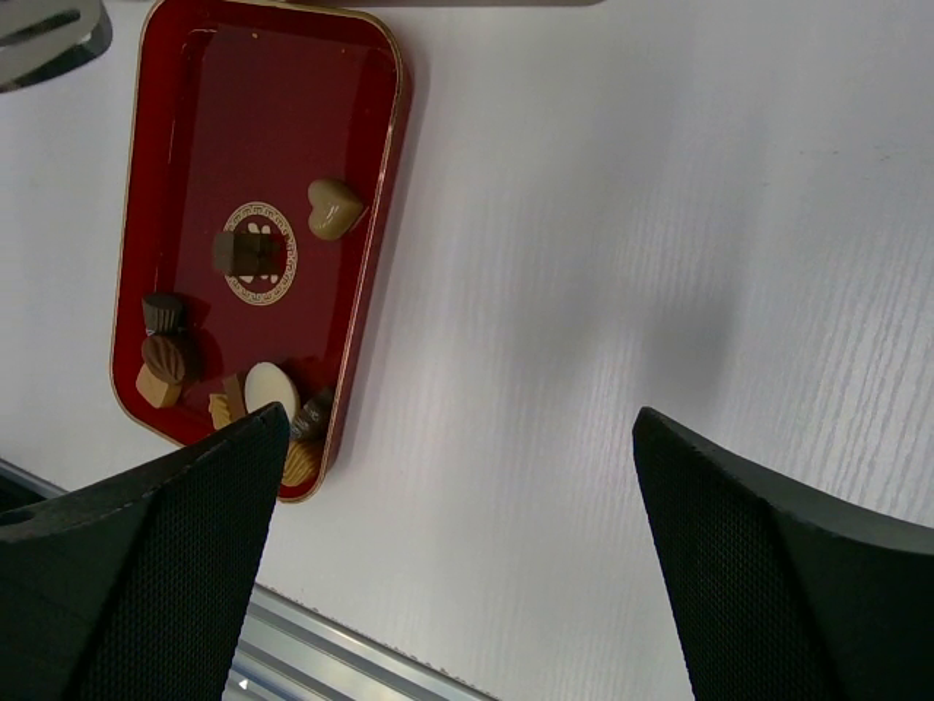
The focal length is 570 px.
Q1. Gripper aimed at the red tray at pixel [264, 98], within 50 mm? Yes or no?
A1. no

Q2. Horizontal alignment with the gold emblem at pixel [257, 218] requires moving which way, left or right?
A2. Going by the photo, left.

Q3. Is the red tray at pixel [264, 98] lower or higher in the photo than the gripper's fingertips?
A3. In the photo, the red tray at pixel [264, 98] appears higher than the gripper's fingertips.

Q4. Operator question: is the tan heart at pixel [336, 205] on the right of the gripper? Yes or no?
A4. no

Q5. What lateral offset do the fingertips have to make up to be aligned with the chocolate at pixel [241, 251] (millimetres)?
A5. About 116 mm left, I think.

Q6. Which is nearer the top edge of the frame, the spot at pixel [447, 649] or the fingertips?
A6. The fingertips are closer to the top edge than the spot at pixel [447, 649].

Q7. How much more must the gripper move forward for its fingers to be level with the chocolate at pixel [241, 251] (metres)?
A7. 0.147 m in the pointing direction.

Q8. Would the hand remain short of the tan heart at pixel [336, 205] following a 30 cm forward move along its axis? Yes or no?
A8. no

